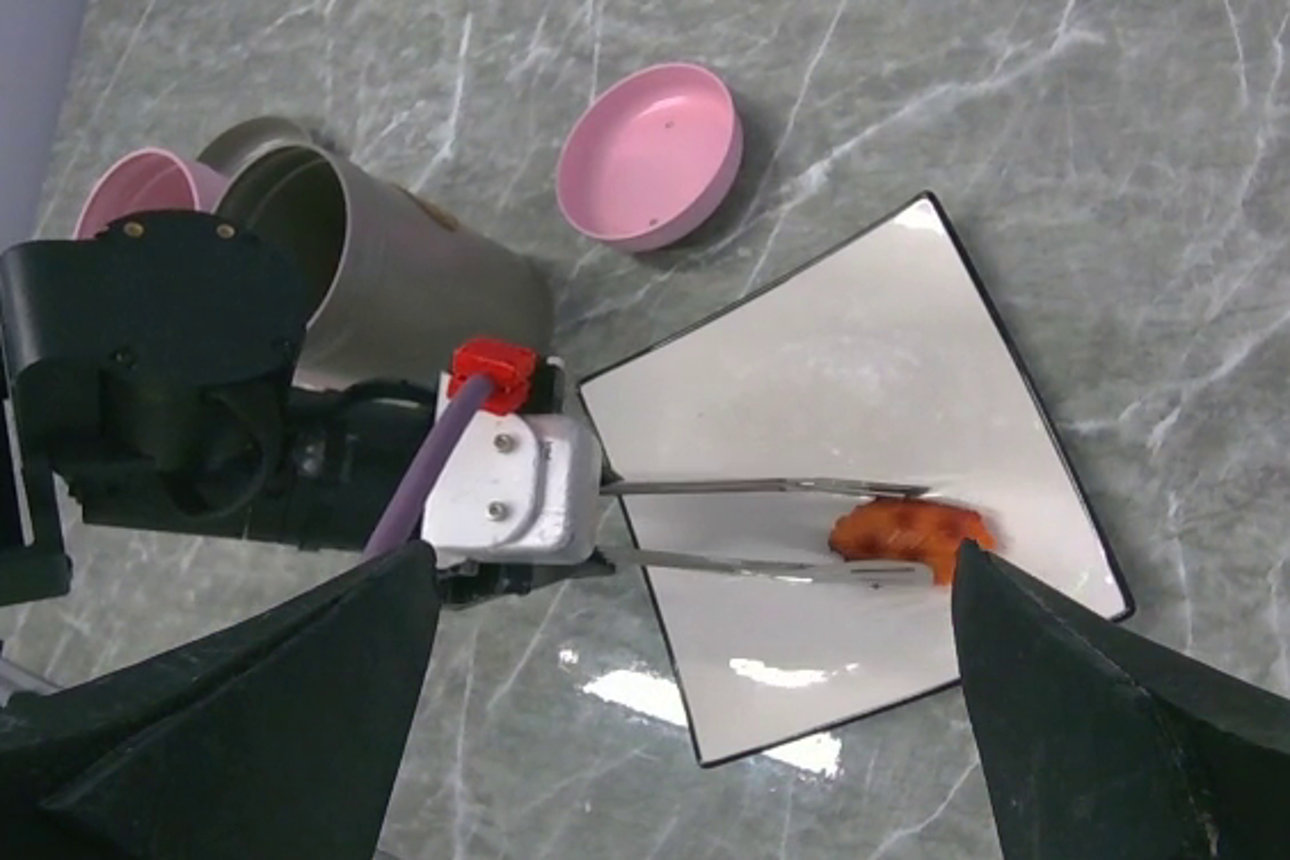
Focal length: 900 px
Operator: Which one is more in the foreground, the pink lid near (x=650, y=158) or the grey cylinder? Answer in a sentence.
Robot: That would be the grey cylinder.
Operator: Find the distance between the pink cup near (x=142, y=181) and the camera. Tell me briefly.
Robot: Approximately 19.4 in.
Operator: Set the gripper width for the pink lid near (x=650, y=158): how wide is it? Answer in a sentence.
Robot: It measures about 4.4 in.
